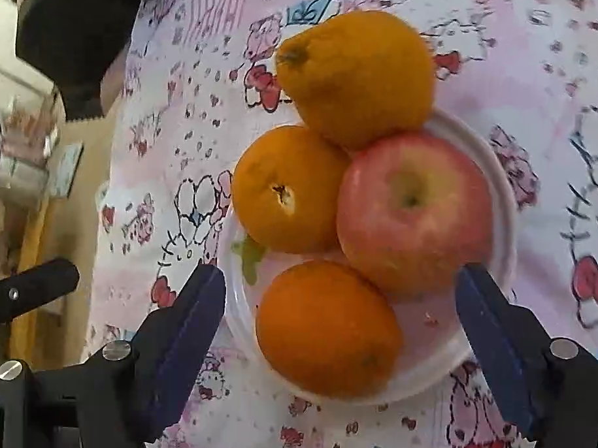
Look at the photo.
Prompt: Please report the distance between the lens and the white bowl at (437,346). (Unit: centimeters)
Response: 19.8 centimeters

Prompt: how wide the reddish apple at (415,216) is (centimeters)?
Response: 7.7 centimeters

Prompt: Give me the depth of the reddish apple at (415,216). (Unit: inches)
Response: 7.2 inches

